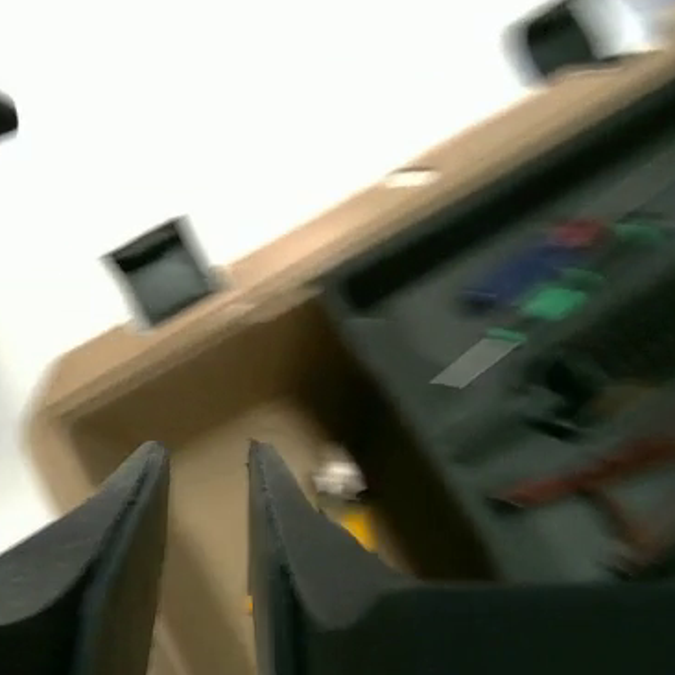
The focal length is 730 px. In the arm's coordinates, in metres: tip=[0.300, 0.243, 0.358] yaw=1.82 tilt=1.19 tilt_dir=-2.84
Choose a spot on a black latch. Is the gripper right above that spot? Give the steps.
Black latch: pixel (161, 270)
Going straight down, the gripper lands at: (289, 554)
Offset right in the picture ≈ -0.062 m
Offset up in the picture ≈ 0.141 m
Picture right, in the arm's axes = (cos(yaw), sin(yaw)) = (cos(1.82), sin(1.82)) = (-0.247, 0.969)
Picture up, in the arm's axes = (-sin(yaw), cos(yaw)) = (-0.969, -0.247)
Move = offset right × picture right + offset up × picture up = -0.062 × (-0.247, 0.969) + 0.141 × (-0.969, -0.247) = (-0.121, -0.095) m
Target = tip + move = (0.300, 0.243) + (-0.121, -0.095) = (0.179, 0.148) m
Distance to move = √((-0.121)² + (-0.095)²) = 0.154 m
Lined up (within 0.02 m)? 0.154 ≥ 0.02, so no
